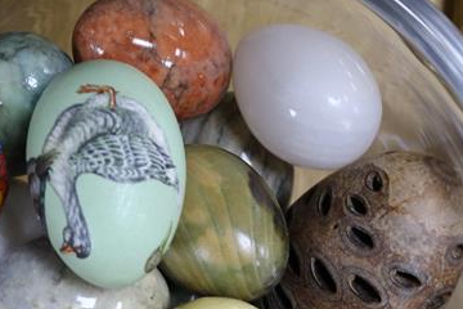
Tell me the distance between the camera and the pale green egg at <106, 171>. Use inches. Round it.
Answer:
The pale green egg at <106, 171> sits about 17 inches away.
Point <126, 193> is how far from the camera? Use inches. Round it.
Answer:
It's 17 inches away.
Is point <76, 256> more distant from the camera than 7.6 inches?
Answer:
yes
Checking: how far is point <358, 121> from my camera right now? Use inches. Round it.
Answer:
19 inches from the camera.
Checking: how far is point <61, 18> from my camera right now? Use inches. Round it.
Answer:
Its depth is about 22 inches.
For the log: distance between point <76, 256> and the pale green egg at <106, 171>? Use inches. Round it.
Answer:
Around 1 inch, point to point.
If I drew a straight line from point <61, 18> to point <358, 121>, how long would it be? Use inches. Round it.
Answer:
Around 6 inches, point to point.
